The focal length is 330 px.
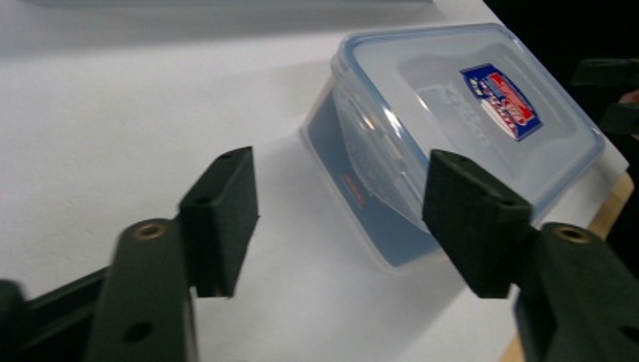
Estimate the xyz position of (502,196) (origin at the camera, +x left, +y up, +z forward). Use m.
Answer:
(-0.043, -0.004, 0.077)

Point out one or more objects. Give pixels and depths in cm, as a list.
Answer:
- box [452,128]: 15.4 cm

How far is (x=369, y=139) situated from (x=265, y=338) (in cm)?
10.0

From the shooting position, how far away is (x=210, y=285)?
8.0 cm

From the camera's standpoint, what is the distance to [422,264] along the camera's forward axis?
0.198m

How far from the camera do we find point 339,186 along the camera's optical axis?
193 mm

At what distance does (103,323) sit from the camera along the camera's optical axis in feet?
0.166

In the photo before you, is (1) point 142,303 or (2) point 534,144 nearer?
(1) point 142,303

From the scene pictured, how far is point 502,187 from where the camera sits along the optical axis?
3.22 inches

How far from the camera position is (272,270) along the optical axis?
15.9 centimetres

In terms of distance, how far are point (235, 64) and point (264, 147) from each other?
0.064m

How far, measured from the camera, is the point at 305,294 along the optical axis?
16.0 cm

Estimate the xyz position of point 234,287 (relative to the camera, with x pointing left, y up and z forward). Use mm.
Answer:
(22, -27, 83)

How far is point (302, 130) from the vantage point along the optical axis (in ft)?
0.692

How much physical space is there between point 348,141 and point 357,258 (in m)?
0.065

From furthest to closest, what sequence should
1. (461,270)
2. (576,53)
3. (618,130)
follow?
1. (576,53)
2. (618,130)
3. (461,270)

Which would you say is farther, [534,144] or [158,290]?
[534,144]

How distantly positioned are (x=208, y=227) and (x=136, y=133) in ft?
0.389
